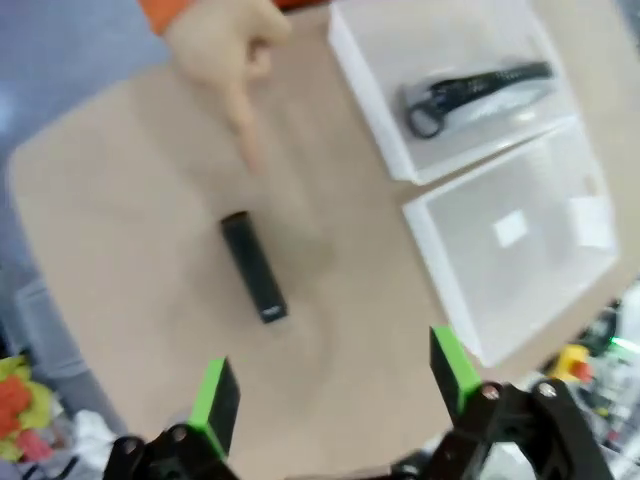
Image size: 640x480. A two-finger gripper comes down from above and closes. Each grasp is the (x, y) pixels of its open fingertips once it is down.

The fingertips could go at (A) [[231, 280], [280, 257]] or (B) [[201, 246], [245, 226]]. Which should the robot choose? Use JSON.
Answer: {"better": "A", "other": "finger_hits_object"}

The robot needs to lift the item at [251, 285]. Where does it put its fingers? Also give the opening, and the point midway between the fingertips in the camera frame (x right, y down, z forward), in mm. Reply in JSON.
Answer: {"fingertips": [[233, 277], [277, 258]], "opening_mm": 51, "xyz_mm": [-68, 23, 373]}

